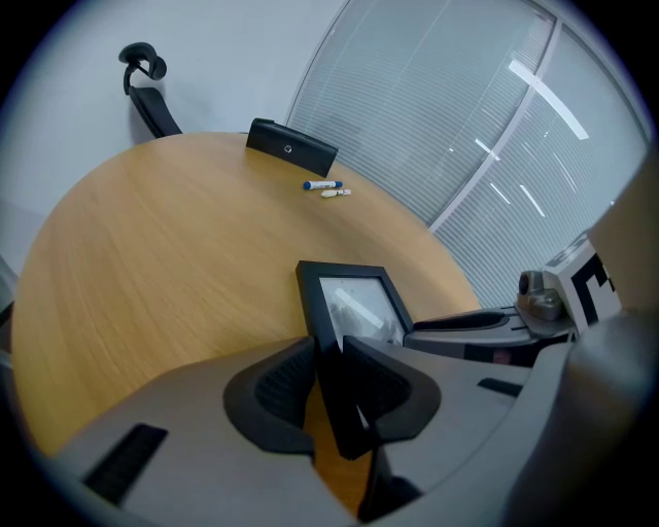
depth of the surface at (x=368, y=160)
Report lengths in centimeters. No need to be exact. 79
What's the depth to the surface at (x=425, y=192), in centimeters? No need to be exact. 71
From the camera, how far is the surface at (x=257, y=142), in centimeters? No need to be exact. 34
